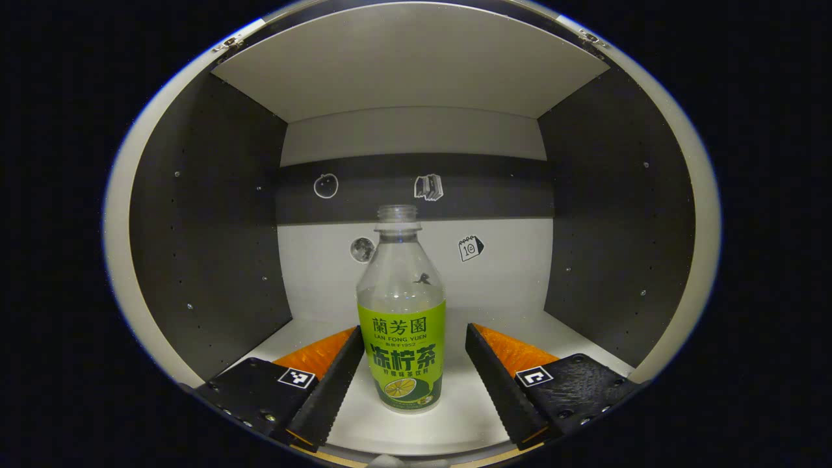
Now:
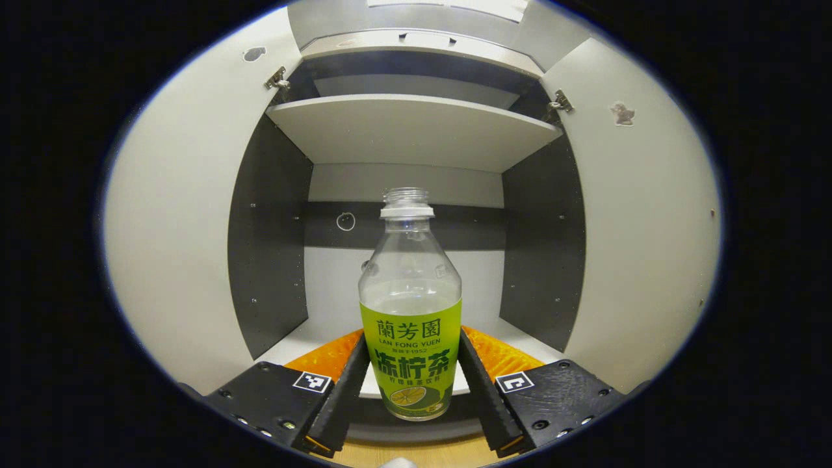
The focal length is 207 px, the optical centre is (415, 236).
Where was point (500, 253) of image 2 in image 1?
[547, 222]
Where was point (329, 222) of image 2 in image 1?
[304, 190]
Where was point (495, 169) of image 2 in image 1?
[528, 113]
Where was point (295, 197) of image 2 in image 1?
[262, 165]
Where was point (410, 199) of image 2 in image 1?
moved
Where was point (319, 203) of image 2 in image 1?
[293, 167]
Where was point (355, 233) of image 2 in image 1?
[340, 200]
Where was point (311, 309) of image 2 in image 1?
[294, 305]
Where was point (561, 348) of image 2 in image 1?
[631, 362]
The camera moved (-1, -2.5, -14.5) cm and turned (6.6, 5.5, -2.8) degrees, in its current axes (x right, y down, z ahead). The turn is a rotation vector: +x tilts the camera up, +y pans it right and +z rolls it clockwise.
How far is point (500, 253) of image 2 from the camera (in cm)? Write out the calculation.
In image 1: (547, 222)
Lens distortion: too large to triangulate
Depth by eye ≈ 47.3 cm
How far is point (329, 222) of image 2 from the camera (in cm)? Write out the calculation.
In image 1: (304, 190)
Lens distortion: too large to triangulate
Depth by eye ≈ 43.2 cm
